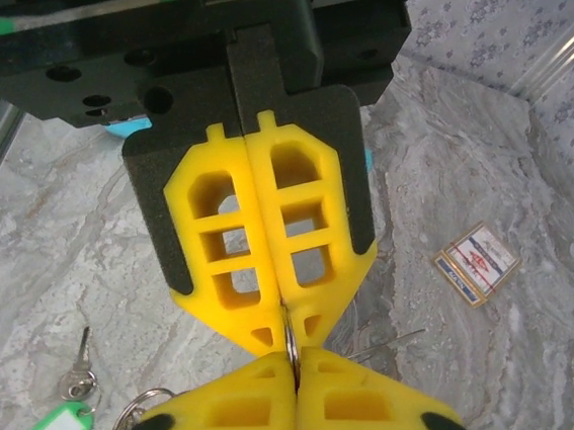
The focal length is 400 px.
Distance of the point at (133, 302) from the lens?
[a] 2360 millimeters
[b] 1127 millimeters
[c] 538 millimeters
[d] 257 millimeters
[d] 257 millimeters
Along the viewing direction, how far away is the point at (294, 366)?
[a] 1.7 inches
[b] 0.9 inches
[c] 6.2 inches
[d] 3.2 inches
[d] 3.2 inches
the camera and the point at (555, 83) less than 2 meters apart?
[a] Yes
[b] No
[a] Yes
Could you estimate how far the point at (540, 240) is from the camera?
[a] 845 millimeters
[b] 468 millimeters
[b] 468 millimeters
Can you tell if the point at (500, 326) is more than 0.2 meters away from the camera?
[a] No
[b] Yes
[b] Yes
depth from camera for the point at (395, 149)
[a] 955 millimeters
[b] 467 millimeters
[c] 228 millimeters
[b] 467 millimeters
